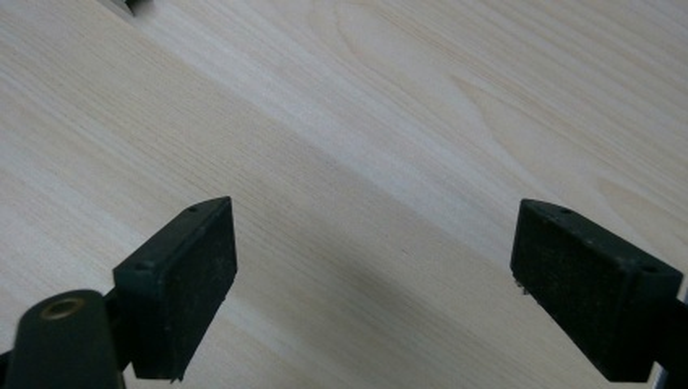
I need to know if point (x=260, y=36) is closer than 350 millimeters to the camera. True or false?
true
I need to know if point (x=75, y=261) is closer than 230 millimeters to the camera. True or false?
true
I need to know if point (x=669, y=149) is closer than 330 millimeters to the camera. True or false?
true
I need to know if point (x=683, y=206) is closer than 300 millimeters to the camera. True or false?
true
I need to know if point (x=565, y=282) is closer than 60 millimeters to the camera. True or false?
false
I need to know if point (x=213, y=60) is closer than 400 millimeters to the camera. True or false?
true
